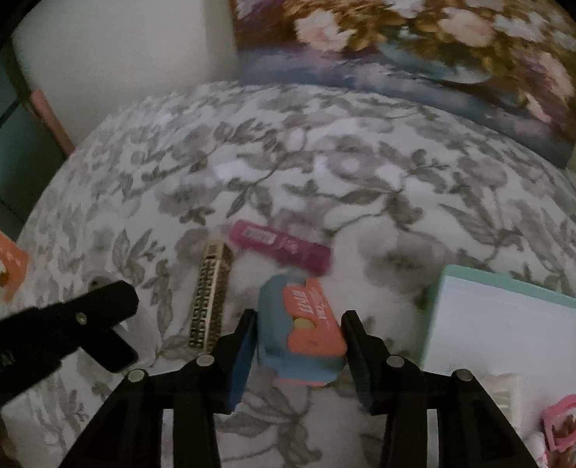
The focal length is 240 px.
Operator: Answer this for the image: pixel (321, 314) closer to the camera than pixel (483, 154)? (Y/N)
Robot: Y
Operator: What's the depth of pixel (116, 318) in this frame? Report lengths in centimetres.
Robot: 8.6
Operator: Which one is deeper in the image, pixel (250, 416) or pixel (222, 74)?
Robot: pixel (222, 74)
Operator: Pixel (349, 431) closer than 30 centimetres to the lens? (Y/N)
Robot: Y
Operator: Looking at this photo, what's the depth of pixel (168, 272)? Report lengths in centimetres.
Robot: 18.8
